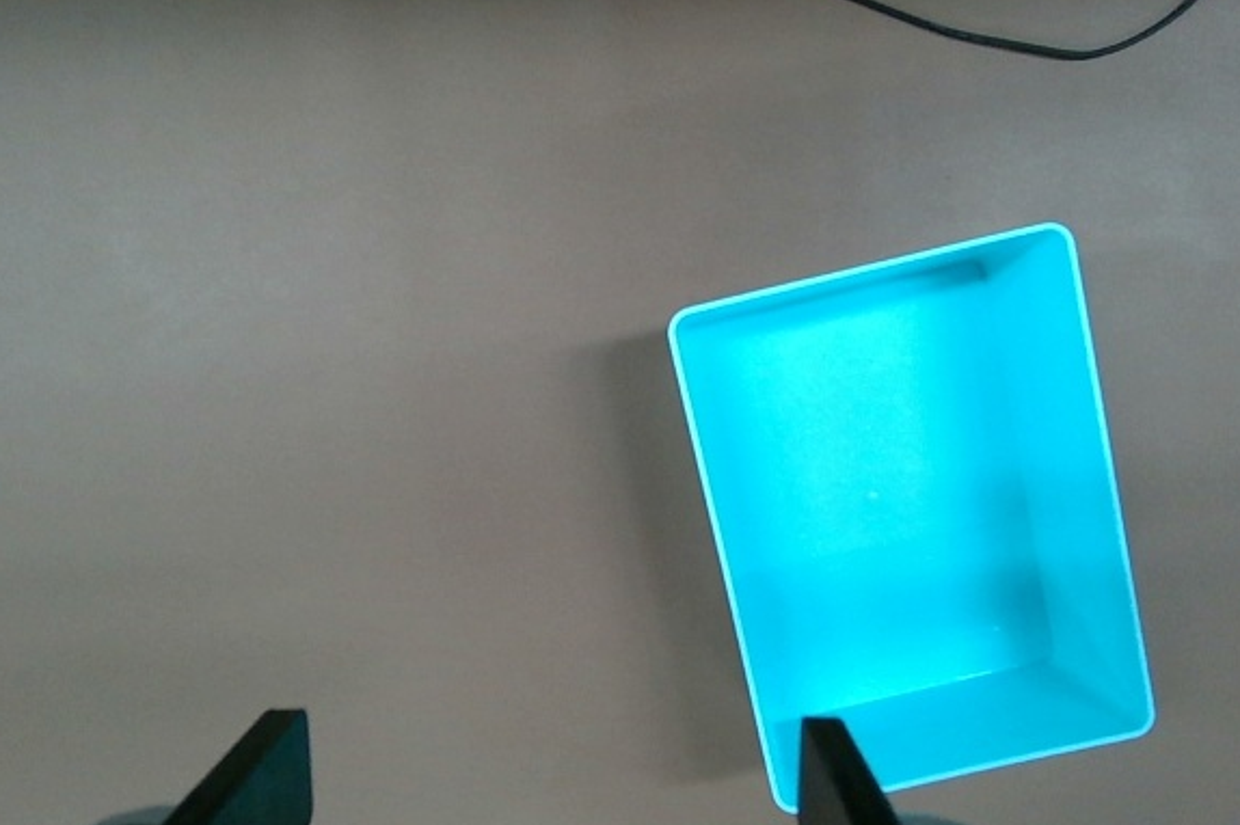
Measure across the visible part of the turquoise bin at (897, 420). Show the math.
Physical size ≈ 25.4 cm
Opposite edges: (721, 562), (1113, 475)
Apparent size = √((1113 − 721)² + (562 − 475)²) = 402 px
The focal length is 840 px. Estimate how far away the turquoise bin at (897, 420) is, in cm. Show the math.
Distance from the camera = focal length × physical size / apparent size = 840 × 25.4 / 402 = 53.1 cm
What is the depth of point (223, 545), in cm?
60.0
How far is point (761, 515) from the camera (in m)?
0.59
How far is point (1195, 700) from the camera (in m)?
0.61
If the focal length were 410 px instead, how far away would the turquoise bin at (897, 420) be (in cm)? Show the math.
Distance from the camera = focal length × physical size / apparent size = 410 × 25.4 / 402 = 25.9 cm
